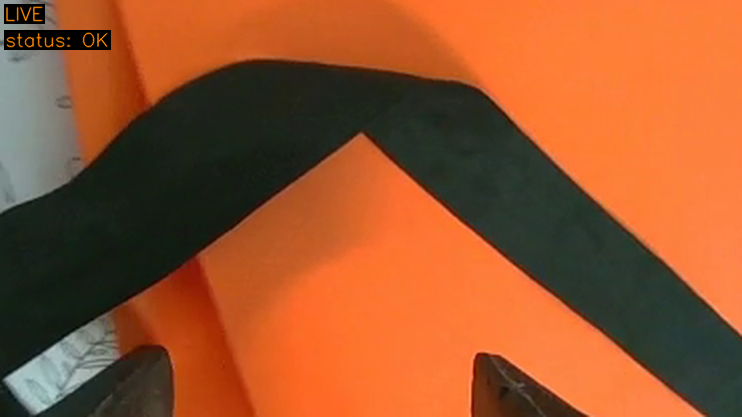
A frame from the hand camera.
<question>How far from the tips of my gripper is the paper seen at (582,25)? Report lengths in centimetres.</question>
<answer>11.4 cm</answer>
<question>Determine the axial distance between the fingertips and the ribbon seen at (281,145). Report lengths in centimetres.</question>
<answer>3.3 cm</answer>
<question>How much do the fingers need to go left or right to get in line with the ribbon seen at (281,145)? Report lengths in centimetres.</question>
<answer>Left: 0.8 cm</answer>
